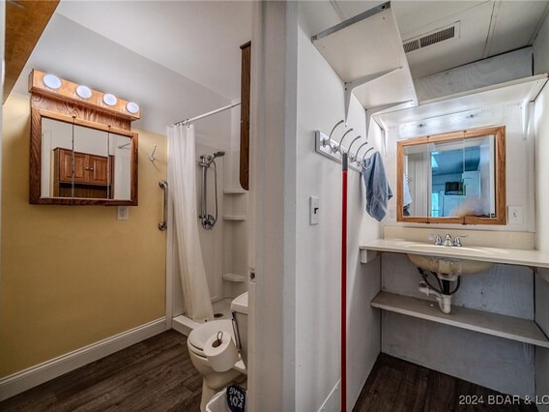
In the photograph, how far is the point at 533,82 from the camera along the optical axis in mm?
1344

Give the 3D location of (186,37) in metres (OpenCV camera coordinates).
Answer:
(-0.70, -1.35, 2.00)

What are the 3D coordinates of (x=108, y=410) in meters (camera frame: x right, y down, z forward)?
(-0.99, 1.23, 1.53)

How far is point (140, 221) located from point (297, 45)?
1996mm

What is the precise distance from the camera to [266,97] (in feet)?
3.28

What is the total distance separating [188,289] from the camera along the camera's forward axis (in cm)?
241

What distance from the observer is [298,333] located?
1033 millimetres

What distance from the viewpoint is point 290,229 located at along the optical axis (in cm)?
98

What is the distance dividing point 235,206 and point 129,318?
1.49 m

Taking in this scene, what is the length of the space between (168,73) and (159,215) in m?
1.39

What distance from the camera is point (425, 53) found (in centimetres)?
170

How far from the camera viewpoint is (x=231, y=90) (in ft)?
9.48

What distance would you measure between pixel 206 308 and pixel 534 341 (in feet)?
7.90

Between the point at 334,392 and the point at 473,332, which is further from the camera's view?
the point at 473,332

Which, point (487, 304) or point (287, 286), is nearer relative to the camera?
point (287, 286)

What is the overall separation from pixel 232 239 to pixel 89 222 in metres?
1.42

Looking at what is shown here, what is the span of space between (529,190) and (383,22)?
4.99 ft

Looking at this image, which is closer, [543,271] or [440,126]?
[543,271]

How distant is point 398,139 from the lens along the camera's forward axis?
81.0 inches

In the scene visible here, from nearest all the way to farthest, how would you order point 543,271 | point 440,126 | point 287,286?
point 287,286
point 543,271
point 440,126

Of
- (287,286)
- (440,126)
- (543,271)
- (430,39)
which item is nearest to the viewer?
(287,286)

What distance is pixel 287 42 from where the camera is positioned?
96 centimetres

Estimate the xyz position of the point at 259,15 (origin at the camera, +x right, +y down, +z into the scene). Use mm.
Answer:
(-58, -770, 1001)
